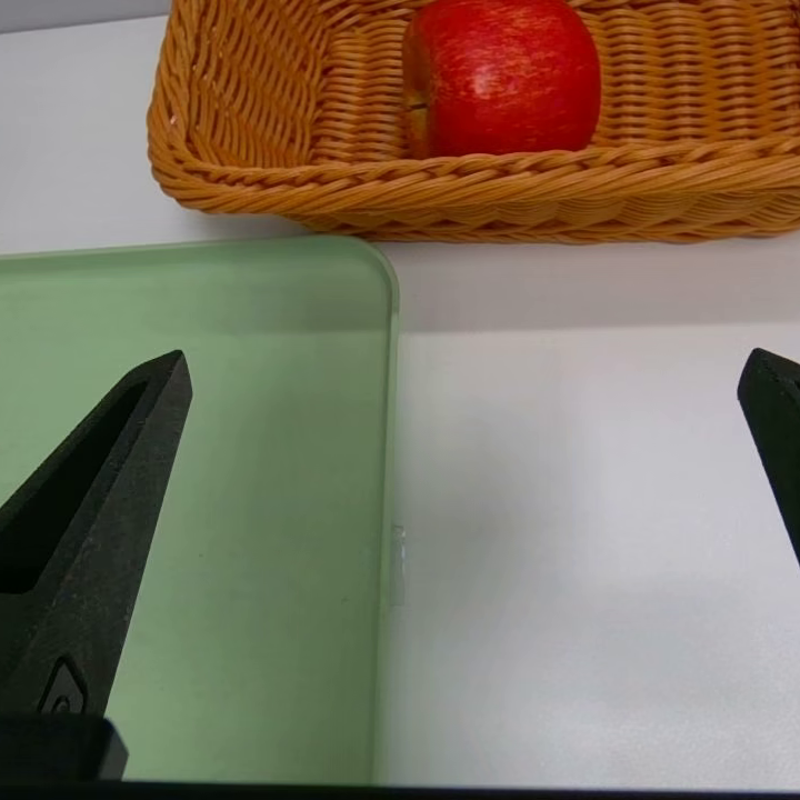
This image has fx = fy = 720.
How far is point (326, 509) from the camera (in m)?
0.29
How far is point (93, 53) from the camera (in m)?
0.41
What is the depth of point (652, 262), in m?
0.31
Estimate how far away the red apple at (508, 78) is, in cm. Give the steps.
Real span ≈ 7.5 cm
Edge pixels: (402, 78), (600, 78)
Span in the image = 600 − 402 = 198 px
Depth = focal length × real span ÷ span in the image = 720 × 7.5 ÷ 198 = 27.3 cm
